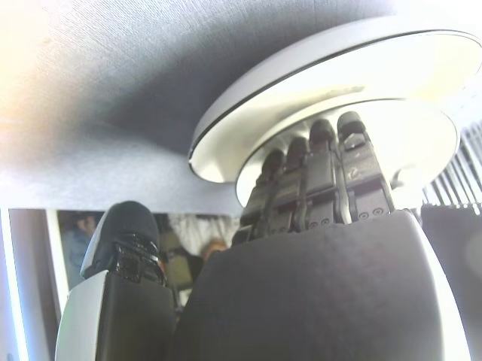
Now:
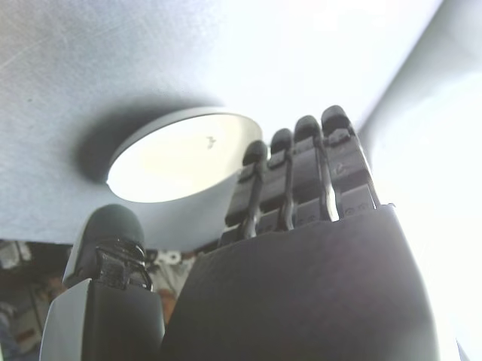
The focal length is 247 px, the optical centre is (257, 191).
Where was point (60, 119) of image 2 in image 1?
[103, 28]
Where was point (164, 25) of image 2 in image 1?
out of view
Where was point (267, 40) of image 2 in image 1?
out of view
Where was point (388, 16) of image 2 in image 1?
out of view
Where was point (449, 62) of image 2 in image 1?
out of view
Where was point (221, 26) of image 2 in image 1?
out of view
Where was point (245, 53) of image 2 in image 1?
out of view
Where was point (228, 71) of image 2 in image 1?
out of view
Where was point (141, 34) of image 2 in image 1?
out of view
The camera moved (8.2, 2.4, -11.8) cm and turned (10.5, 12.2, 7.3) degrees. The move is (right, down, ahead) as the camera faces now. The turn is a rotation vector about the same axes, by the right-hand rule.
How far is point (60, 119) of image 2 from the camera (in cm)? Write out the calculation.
In image 1: (103, 28)
Lens distortion: small
With the camera's turn undone = (103, 28) rotated by (-10.5, -12.2, -7.3) degrees = (19, 89)
Parallax in x = 19 - 60 = -41 px
Pixels from centre = 19 - 257 = -238 px
Depth = (focal length * move right - pixels from centre * move ahead) / parallax = (247 * 8.2 - (-238) * (-11.8)) / (-41) = (2025.4 - 2808.4) / (-41) = -783 / (-41) = 19.1 cm
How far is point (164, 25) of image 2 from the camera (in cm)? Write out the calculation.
In image 1: out of view, so can't triangulate
Estimated depth ~ 17.3 cm
